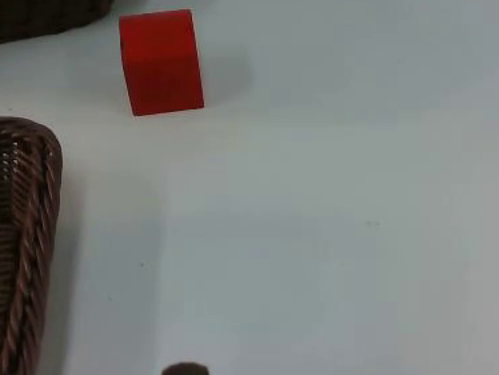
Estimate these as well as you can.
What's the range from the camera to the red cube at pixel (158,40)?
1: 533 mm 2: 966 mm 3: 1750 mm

1: 533 mm

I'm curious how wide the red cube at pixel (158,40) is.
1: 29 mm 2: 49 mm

2: 49 mm

